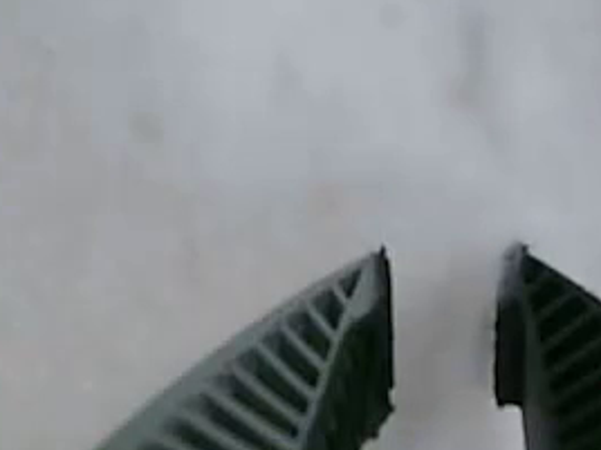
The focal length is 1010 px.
Query: Which is closer to the camera if you compare point (364, 280) and point (144, 209)?
Result: point (364, 280)
Query: What's the distance to point (19, 236) from the camera position? A rough figure will do.
Result: 176 mm
Query: Tell me if point (337, 314) is farther away than point (162, 249).
Result: no
Query: Could you estimate how far point (456, 110) is from the camera? A rough figure will do.
Result: 154 mm
Query: Can you estimate how far point (162, 249) is from point (337, 314)? A rough figure will do.
Result: 55 mm
Query: please estimate depth for point (590, 274)
A rough figure will do.
Result: 148 mm
Query: dist point (456, 110) to point (144, 209)? A rough figure will do.
Result: 53 mm
Query: Point (590, 274) is how far from point (364, 280)? A rough figure will do.
Result: 43 mm
